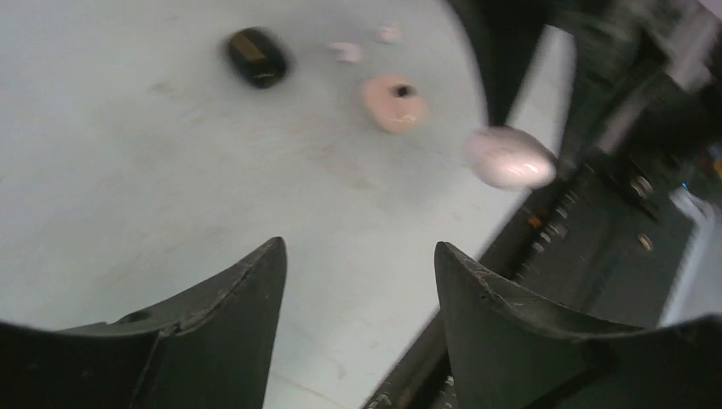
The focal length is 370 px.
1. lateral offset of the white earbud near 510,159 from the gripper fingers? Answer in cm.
It's 8.7 cm to the right.
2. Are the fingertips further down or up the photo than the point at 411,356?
The fingertips are further up in the photo.
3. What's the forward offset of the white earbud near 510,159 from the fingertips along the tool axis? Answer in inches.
Approximately 2.8 in.
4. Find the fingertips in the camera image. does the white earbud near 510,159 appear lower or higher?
In the camera image, the white earbud near 510,159 appears higher than the fingertips.
